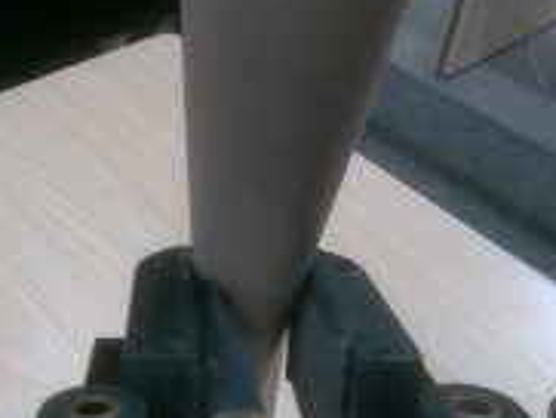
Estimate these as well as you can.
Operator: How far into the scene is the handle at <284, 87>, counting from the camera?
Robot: Approximately 67 mm.
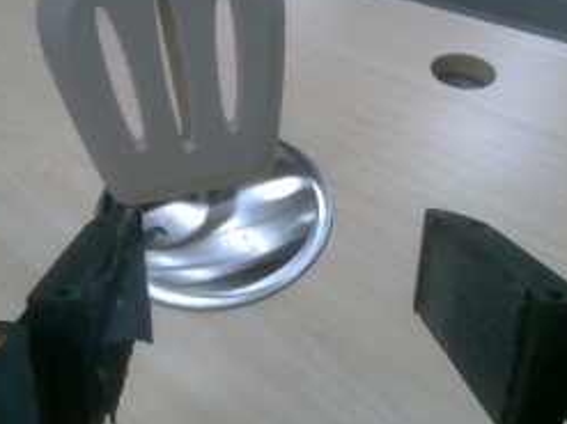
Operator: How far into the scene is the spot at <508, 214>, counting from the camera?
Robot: Approximately 313 mm.
